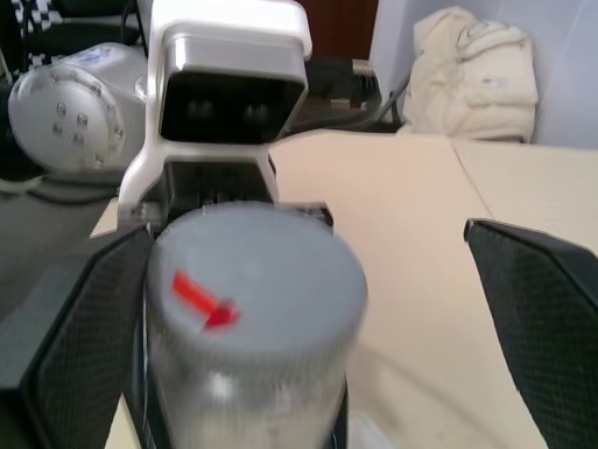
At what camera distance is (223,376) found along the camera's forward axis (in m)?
0.080

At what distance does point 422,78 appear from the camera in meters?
1.146

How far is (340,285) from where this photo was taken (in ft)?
0.301

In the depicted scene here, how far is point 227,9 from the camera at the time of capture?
4.79 inches

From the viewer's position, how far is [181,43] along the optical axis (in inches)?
4.54

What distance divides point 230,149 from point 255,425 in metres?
0.097

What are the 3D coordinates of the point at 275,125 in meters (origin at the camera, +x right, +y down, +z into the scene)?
(-0.008, -0.032, 0.147)

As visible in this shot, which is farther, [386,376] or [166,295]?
[386,376]

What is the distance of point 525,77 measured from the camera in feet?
3.201

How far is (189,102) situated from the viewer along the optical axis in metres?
0.127

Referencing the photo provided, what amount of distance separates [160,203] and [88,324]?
94 millimetres

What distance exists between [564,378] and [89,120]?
234 millimetres

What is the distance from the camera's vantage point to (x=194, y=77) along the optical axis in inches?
4.58

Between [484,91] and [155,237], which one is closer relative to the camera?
[155,237]

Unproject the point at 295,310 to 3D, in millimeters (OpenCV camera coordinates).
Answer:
(-1, 15, 85)

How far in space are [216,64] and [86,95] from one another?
0.148 meters

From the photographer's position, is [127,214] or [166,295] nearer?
[166,295]

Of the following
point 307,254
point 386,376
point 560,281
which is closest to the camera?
point 560,281

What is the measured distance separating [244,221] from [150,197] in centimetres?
6.9

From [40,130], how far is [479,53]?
3.298 ft

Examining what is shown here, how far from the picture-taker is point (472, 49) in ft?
3.388

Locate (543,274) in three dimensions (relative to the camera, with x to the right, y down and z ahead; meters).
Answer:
(0.040, 0.008, 0.077)

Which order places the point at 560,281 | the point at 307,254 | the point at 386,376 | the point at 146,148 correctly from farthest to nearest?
the point at 386,376
the point at 146,148
the point at 307,254
the point at 560,281
